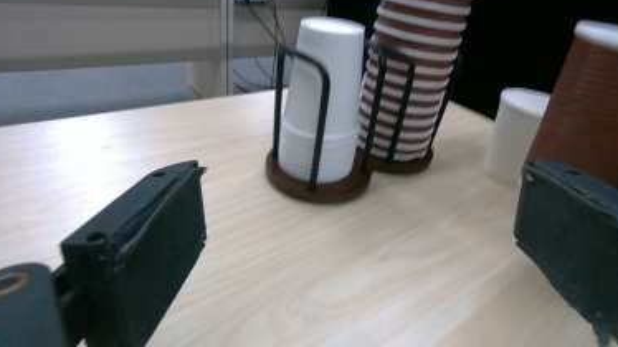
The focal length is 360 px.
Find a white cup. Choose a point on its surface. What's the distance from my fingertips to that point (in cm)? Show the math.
Where the fingertips would meet: at (362, 172), depth ≈ 11.4 cm
White cup: at (522, 103), depth ≈ 37.0 cm
Ahead = object depth - fingertip depth = 37.0 - 11.4 = 25.6 cm
Right of the fingertips ≈ 18.8 cm
Down from the fingertips ≈ -5.5 cm
Distance = √(ahead² + right² + down²) = √(25.6² + 18.8² + (-5.5)²) = 32.2 cm
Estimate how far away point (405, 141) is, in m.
0.375
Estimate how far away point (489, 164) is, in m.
0.408
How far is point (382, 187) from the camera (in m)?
0.362
